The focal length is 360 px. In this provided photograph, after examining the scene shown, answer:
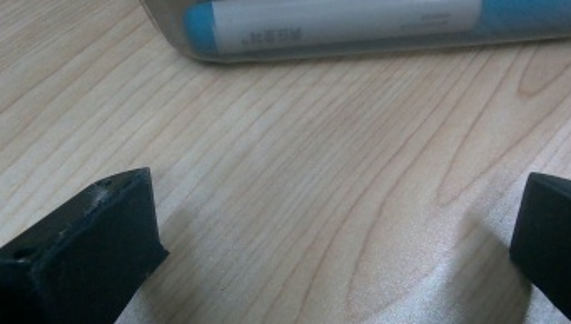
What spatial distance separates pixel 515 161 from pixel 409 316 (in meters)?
0.058

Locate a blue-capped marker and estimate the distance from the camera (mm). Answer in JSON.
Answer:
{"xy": [348, 15], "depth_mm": 111}

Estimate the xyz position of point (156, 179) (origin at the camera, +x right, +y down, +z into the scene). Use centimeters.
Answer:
(-3.8, 0.5, 10.8)

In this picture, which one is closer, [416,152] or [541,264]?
[541,264]

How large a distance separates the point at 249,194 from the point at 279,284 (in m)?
0.027

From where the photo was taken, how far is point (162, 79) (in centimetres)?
12.4

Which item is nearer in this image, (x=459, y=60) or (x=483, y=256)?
(x=483, y=256)

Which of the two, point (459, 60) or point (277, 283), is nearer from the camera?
point (277, 283)

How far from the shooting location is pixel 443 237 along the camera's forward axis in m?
0.098

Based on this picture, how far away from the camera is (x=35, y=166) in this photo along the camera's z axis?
11.0 centimetres

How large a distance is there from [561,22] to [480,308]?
0.318 feet

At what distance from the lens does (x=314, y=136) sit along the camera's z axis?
4.47 inches

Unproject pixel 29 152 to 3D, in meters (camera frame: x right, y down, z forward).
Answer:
(-0.077, -0.003, 0.112)

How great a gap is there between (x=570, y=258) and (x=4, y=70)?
169 millimetres

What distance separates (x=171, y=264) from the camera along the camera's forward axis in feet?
0.320

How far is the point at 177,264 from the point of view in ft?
0.320

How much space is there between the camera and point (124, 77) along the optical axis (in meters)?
0.124

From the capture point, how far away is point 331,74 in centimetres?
12.4
